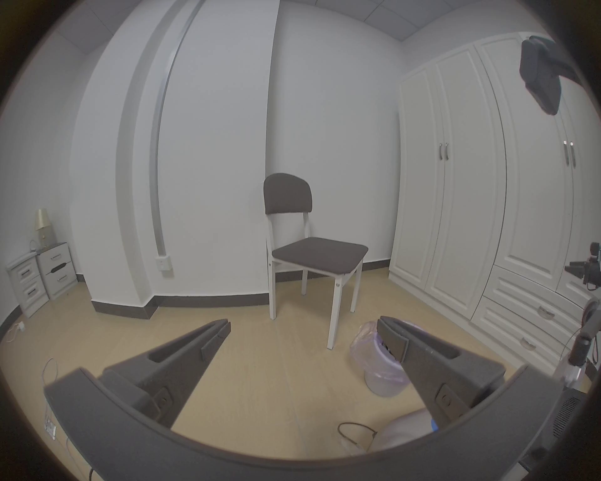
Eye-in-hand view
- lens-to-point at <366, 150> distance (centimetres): 120
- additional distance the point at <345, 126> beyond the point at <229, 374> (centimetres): 59
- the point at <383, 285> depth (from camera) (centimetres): 124
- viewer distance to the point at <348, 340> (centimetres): 72
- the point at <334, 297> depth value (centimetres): 61
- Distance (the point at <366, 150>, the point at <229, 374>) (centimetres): 171
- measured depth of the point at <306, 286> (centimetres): 124
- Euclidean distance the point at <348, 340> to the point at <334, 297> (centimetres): 32
